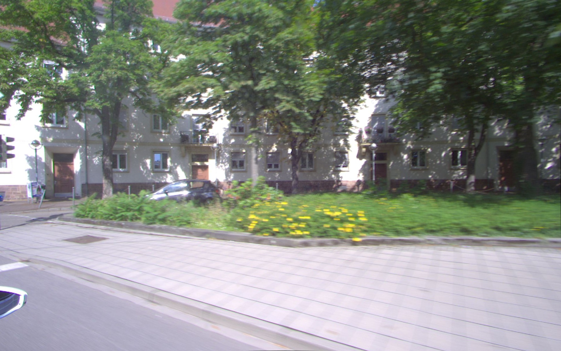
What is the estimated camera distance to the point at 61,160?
20.9 metres

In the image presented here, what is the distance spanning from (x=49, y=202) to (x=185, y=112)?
50.2 ft

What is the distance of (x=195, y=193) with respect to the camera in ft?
44.2

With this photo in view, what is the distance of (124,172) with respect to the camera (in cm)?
2201

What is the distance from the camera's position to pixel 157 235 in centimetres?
734

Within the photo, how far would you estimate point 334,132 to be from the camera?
82.1ft

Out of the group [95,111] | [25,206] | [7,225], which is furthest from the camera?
[95,111]

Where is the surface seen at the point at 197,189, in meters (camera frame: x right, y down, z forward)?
(-3.92, 0.41, 13.54)

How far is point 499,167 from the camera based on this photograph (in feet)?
73.6

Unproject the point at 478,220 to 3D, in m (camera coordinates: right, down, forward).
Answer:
(3.94, 0.75, 5.71)

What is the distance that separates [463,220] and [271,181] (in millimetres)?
19948

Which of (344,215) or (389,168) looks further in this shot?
(389,168)

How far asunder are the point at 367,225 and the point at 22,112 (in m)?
19.0

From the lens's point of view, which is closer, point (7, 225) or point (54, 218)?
point (7, 225)

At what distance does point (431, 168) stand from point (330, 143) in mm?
8519

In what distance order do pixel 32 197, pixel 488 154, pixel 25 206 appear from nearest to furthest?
pixel 25 206 < pixel 32 197 < pixel 488 154

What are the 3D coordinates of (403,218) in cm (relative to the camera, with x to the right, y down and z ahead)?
(254, 74, 593)

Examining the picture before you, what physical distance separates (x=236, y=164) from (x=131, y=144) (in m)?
10.1

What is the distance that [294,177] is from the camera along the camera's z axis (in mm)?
21742

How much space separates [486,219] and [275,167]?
81.3 ft

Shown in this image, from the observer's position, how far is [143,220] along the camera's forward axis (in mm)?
8482

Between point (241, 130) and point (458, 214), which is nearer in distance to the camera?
point (458, 214)

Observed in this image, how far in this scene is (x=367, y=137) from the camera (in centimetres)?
2468
